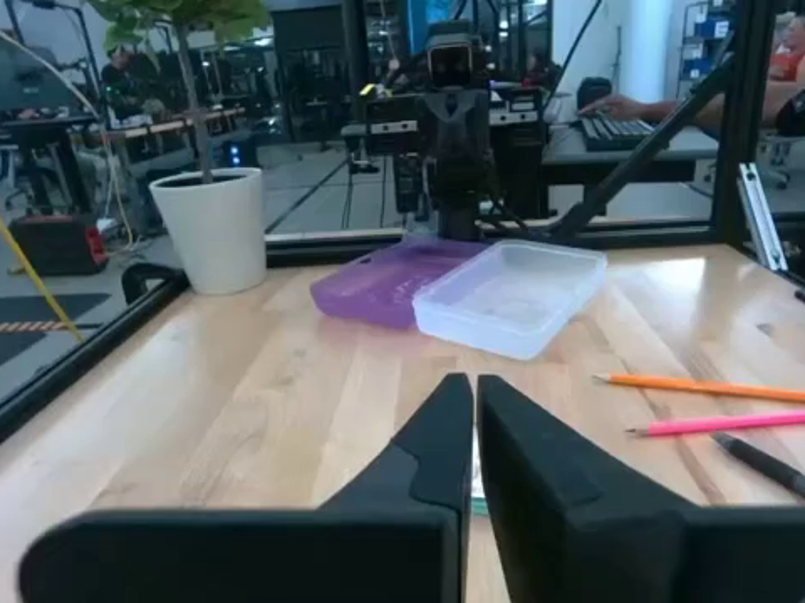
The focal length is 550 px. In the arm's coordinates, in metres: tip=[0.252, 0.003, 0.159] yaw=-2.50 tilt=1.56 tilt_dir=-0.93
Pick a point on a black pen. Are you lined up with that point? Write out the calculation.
Black pen: pixel (743, 451)
Going straight down, the gripper lands: below the picture
Gap right in the picture ≈ 0.178 m
Gap up in the picture ≈ 0.189 m
Picture right, in the arm's axes = (cos(yaw), sin(yaw)) = (cos(-2.50), sin(-2.50)) = (-0.801, -0.598)
Picture up, in the arm's axes = (-sin(yaw), cos(yaw)) = (0.598, -0.801)
Move = gap right × picture right + gap up × picture up = 0.178 × (-0.801, -0.598) + 0.189 × (0.598, -0.801) = (-0.030, -0.258) m
Goal = tip + move = (0.252, 0.003) + (-0.030, -0.258) = (0.222, -0.255) m
Distance to move = √((-0.030)² + (-0.258)²) = 0.260 m
Lined up (within 0.02 m)? 0.260 ≥ 0.02, so no
